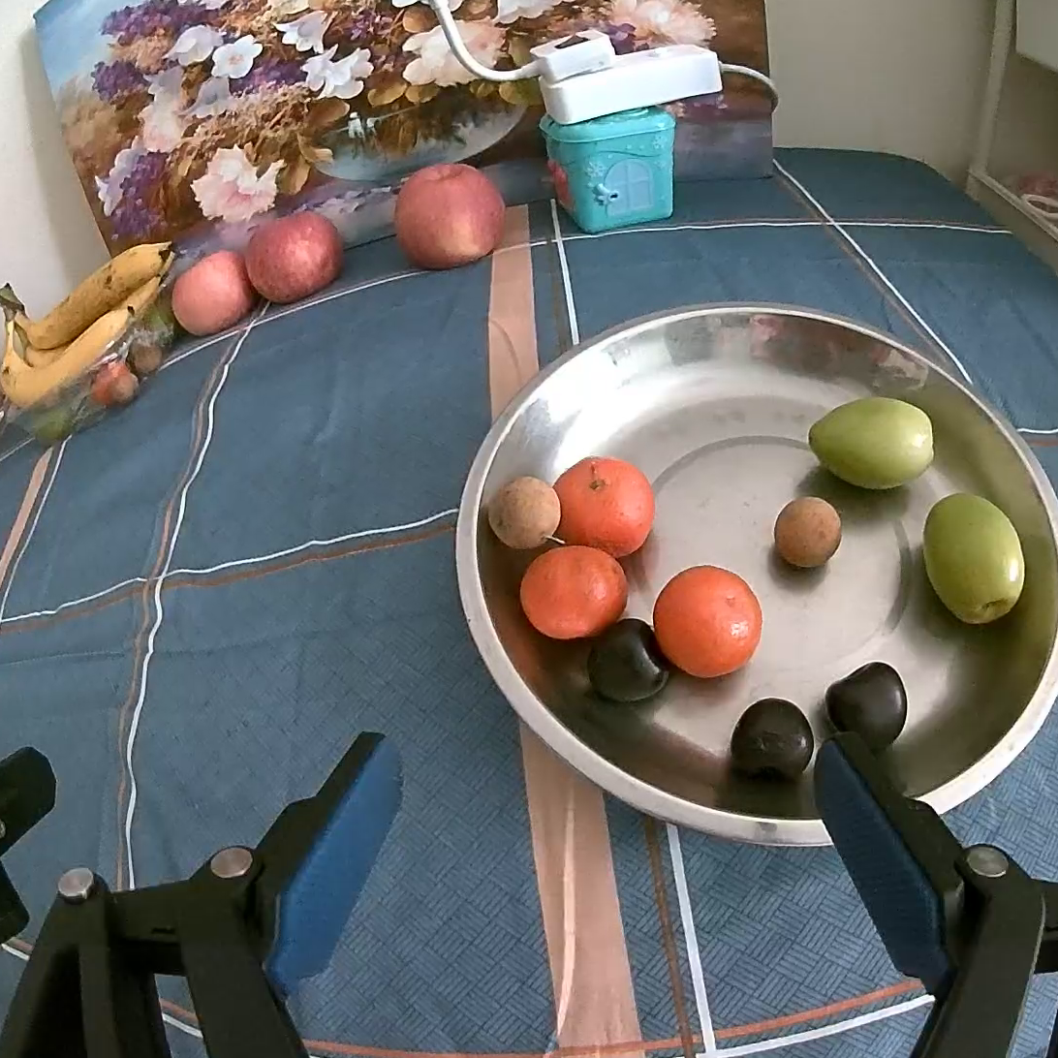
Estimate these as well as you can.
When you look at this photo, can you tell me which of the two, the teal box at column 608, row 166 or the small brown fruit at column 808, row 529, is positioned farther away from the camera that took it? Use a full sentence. Of the pair the teal box at column 608, row 166 and the small brown fruit at column 808, row 529, the one farther out is the teal box.
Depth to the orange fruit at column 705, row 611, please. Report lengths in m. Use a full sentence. From where the picture was taken, the orange fruit at column 705, row 611 is about 0.181 m away.
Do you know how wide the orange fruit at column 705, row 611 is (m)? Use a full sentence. In reality, the orange fruit at column 705, row 611 is 0.034 m wide.
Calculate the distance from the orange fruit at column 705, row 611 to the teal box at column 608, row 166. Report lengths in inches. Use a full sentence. The distance separating the orange fruit at column 705, row 611 and the teal box at column 608, row 166 is roughly 12.1 in.
